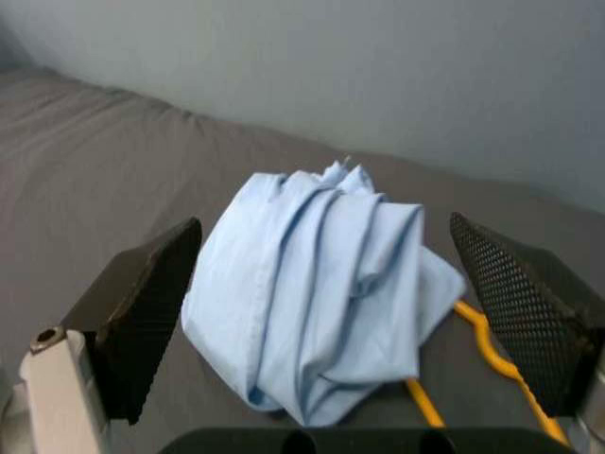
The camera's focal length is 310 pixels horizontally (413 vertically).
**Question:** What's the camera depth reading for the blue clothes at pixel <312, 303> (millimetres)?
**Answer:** 270 mm

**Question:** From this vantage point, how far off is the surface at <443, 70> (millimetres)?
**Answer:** 457 mm

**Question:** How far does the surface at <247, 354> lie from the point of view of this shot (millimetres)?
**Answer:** 283 mm

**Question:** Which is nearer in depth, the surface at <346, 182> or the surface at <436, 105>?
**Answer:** the surface at <346, 182>

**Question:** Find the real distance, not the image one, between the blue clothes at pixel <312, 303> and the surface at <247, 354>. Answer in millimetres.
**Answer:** 71 mm

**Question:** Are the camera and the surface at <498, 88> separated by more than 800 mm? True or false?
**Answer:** false

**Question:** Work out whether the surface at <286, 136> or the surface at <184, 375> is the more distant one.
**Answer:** the surface at <286, 136>

